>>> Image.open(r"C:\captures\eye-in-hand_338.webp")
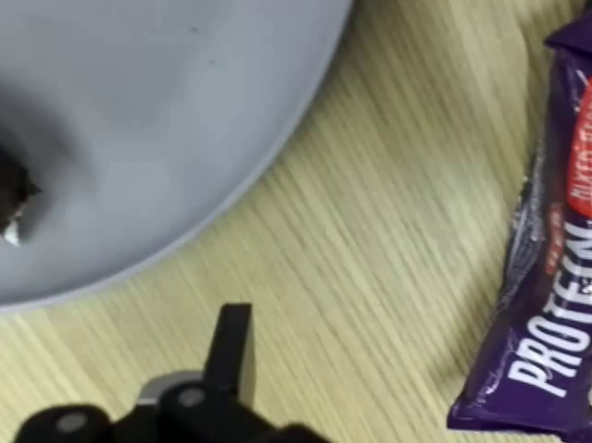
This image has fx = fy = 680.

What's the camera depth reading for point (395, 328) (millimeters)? 228
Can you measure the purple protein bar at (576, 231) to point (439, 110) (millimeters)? 53
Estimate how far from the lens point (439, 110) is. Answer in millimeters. 201
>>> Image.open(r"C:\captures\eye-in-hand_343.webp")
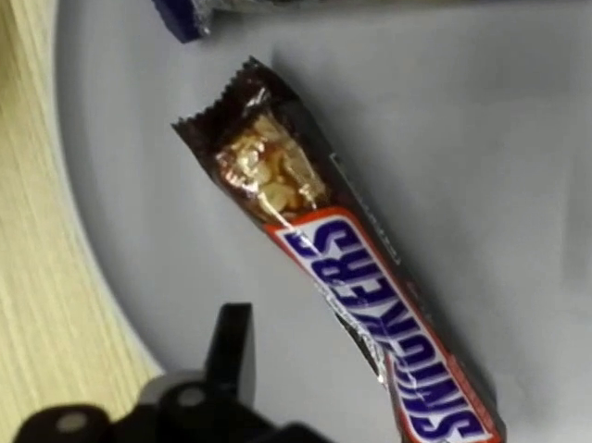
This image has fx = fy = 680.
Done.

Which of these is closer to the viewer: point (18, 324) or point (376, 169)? point (376, 169)
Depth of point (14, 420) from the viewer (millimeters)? 254
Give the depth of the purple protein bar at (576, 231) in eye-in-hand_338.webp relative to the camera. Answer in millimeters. 178
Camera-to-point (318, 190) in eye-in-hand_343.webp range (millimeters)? 179
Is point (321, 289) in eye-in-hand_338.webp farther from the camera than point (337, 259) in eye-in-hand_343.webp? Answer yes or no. Yes.
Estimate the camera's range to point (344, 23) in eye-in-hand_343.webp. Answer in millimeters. 190
